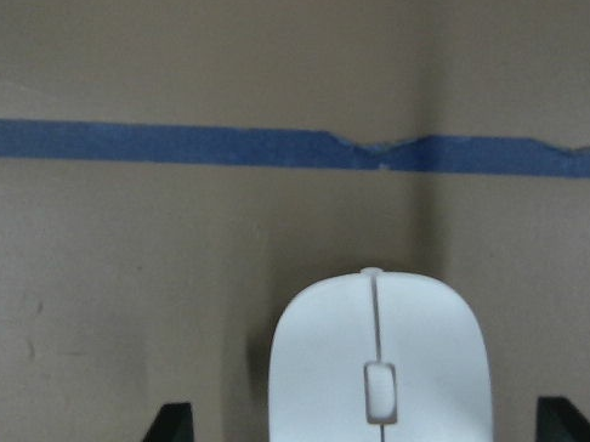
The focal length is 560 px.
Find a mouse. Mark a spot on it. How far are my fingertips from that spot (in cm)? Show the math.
Where the fingertips would meet: pixel (360, 412), depth ≈ 16.0 cm
Mouse: pixel (380, 397), depth ≈ 14.1 cm
Forward = object depth - fingertip depth = 14.1 - 16.0 = -1.9 cm
Right of the fingertips ≈ 0.3 cm
Down from the fingertips ≈ -1.1 cm
Total distance = √(forward² + right² + down²) = √((-1.9)² + 0.3² + (-1.1)²) = 2.2 cm
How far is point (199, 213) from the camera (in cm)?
15.3
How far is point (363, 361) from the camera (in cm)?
14.1
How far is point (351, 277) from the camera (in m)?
0.15
